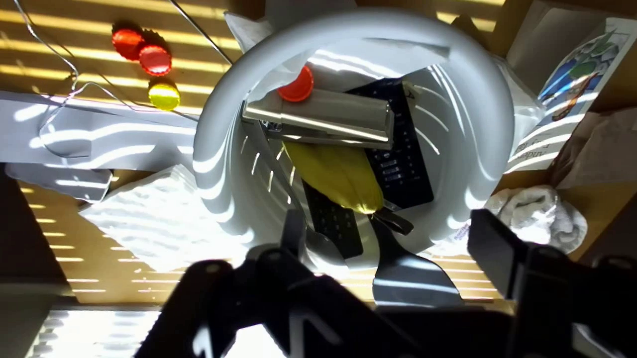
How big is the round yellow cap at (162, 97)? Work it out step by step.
Actual size ≈ 3.3 cm
Edges: (154, 106), (174, 86)
Size in pixels = √((174 − 154)² + (106 − 86)²) = 28 px
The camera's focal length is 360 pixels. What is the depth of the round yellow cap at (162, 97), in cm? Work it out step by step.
Distance from the camera = focal length × actual size ÷ size in pixels = 360 × 3.3 ÷ 28 = 42.4 cm
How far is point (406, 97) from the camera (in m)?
0.340
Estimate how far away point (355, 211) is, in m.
0.350
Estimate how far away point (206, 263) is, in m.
0.111
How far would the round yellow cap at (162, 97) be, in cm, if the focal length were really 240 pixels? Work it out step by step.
Distance from the camera = focal length × actual size ÷ size in pixels = 240 × 3.3 ÷ 28 = 28.3 cm
